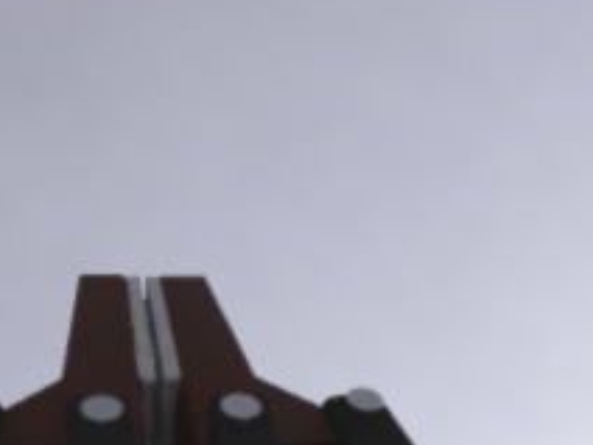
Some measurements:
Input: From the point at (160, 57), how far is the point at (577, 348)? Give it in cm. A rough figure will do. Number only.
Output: 28
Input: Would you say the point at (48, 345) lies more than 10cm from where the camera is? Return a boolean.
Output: True
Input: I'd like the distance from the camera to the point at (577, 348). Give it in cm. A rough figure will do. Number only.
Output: 37
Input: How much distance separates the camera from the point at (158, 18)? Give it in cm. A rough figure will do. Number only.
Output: 31
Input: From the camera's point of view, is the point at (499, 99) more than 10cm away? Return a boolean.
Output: True
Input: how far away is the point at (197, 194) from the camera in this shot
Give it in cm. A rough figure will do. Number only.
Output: 31
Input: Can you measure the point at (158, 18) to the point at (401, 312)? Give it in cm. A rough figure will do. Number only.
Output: 19
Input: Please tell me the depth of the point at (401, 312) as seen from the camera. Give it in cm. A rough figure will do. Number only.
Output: 34
